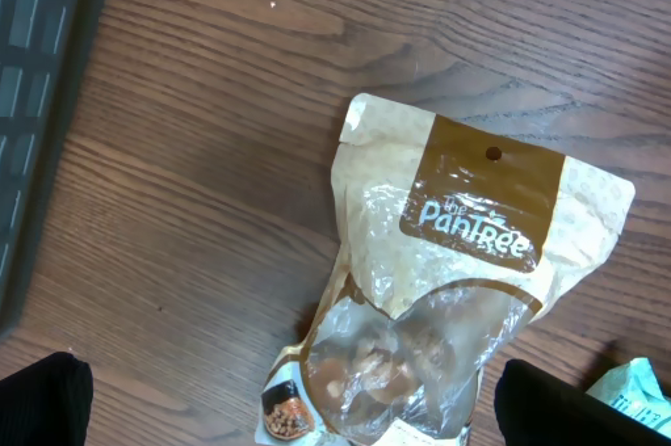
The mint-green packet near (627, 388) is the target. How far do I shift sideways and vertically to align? 18.0 cm to the right, then 10.4 cm down
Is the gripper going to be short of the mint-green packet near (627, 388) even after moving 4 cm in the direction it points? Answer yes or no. Yes
